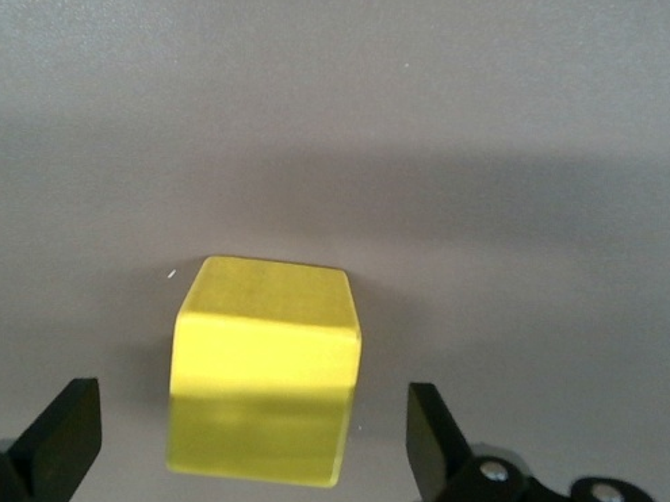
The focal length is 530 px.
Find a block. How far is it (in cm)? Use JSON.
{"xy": [267, 341], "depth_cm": 14.0}
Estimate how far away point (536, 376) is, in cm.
19.4
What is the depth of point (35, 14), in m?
0.165
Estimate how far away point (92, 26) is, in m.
0.166
